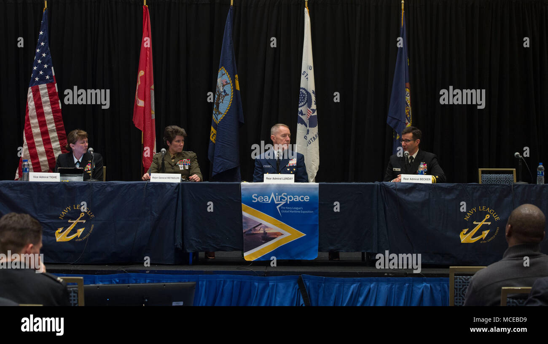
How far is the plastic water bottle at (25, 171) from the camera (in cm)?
526.8
